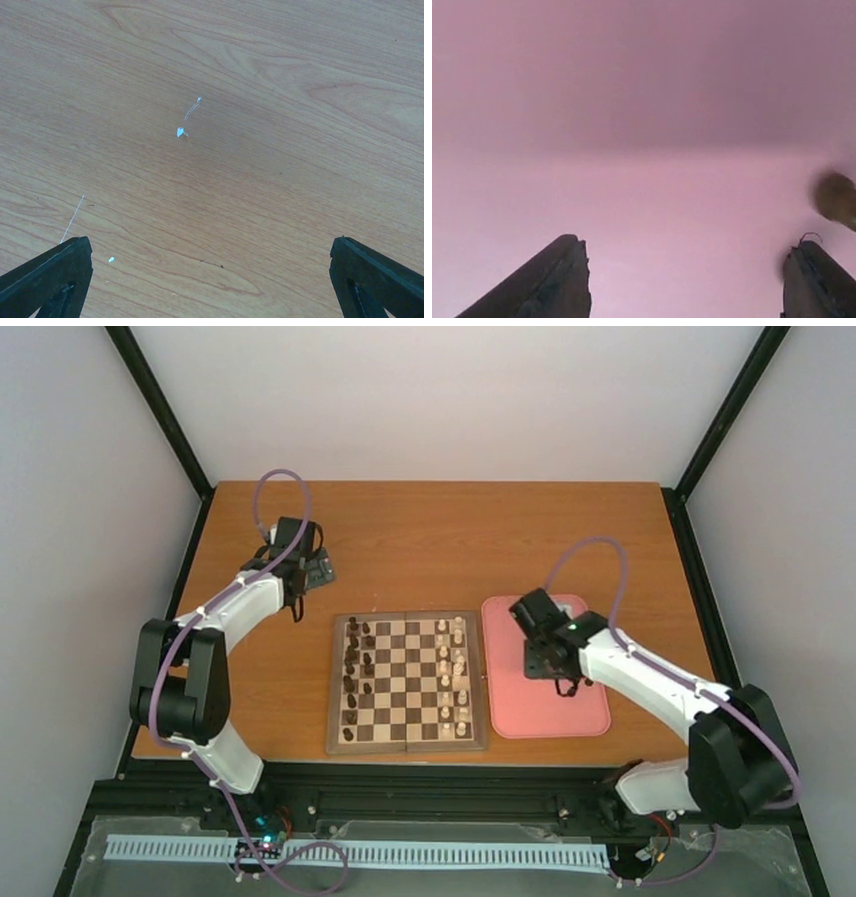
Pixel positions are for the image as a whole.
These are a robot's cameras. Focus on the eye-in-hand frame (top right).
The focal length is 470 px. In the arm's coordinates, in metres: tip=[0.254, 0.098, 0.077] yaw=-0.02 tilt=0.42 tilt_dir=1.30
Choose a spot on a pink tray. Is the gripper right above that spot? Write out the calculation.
Pink tray: at (603, 30)
Where the gripper would land: (672, 190)
Gap right in the picture ≈ -0.023 m
Gap up in the picture ≈ 0.055 m
Picture right, in the arm's axes = (cos(yaw), sin(yaw)) = (cos(-0.02), sin(-0.02)) = (1.000, -0.020)
Picture up, in the arm's axes = (-sin(yaw), cos(yaw)) = (0.020, 1.000)
Move = gap right · picture right + gap up · picture up = -0.023 · (1.000, -0.020) + 0.055 · (0.020, 1.000) = (-0.022, 0.055) m
Target = tip + move = (0.254, 0.098) + (-0.022, 0.055) = (0.232, 0.153) m
Length of the move = √((-0.022)² + 0.055²) = 0.059 m
Lined up (within 0.02 m)? 0.059 ≥ 0.02, so no
